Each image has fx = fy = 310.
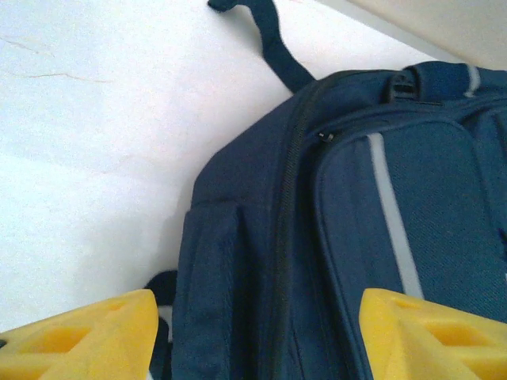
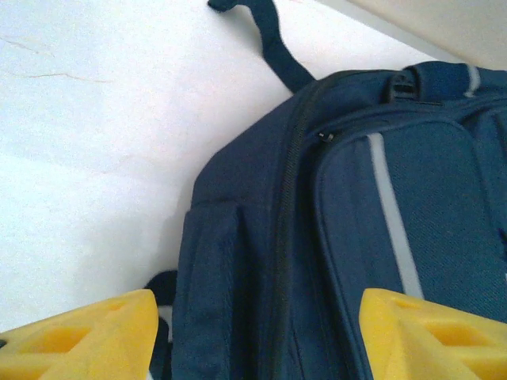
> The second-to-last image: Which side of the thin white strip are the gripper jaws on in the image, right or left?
Left
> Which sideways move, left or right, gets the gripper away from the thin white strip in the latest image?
Left
